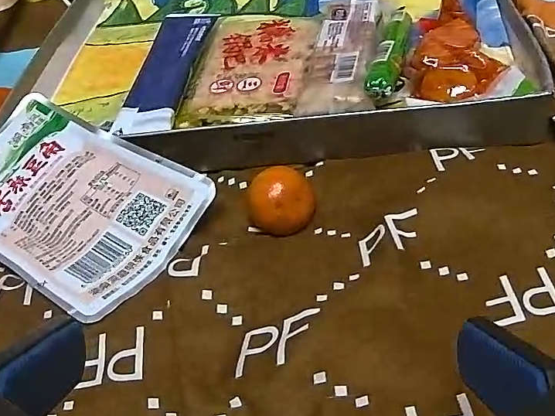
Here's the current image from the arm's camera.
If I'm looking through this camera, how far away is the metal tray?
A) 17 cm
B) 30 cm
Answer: B)
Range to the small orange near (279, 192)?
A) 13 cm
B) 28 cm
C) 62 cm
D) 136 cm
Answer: B)
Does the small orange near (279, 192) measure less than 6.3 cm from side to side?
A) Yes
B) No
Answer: A)
